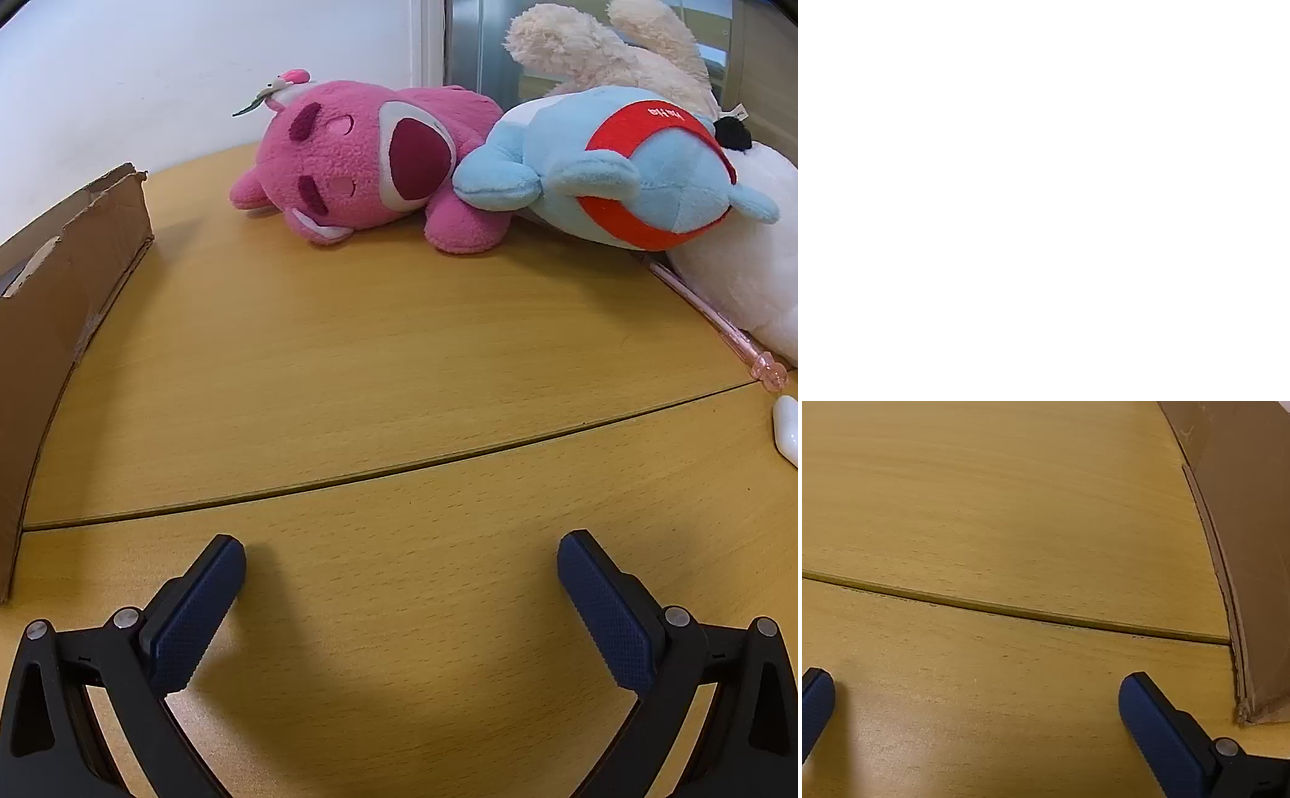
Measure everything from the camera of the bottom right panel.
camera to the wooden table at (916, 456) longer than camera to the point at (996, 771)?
yes
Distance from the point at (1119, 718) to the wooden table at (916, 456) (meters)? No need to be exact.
0.17 meters
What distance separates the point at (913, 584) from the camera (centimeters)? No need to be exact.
13 centimeters
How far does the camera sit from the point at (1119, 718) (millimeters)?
114 millimeters
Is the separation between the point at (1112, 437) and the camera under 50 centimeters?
yes
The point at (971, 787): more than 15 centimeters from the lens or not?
no
